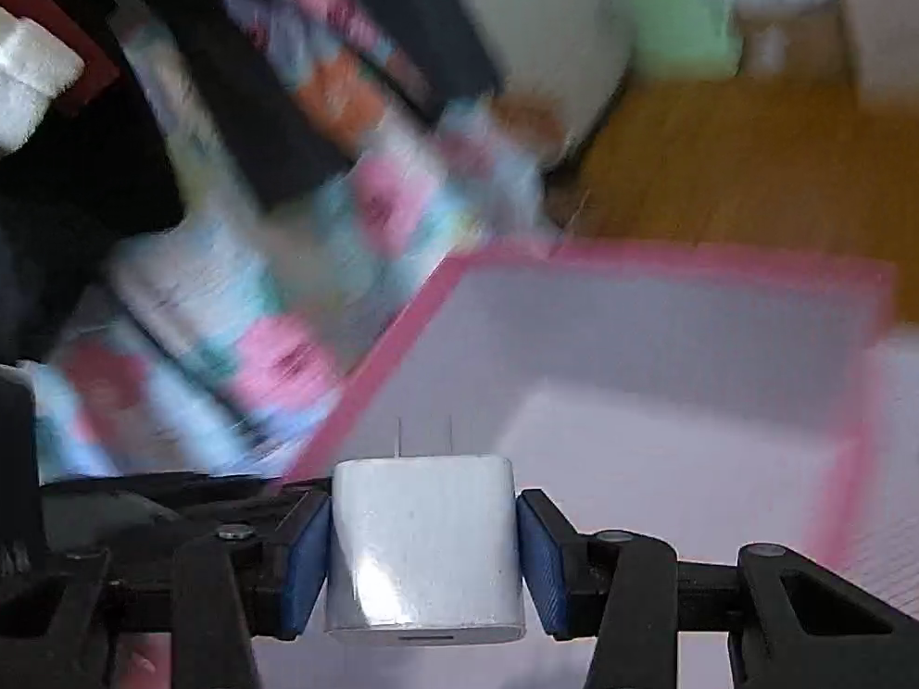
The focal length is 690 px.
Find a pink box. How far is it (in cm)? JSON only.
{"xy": [663, 266], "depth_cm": 26.5}
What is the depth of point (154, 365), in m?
0.867
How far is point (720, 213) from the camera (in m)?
1.562
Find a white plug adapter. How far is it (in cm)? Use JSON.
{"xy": [425, 544], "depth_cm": 12.0}
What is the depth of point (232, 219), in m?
0.852
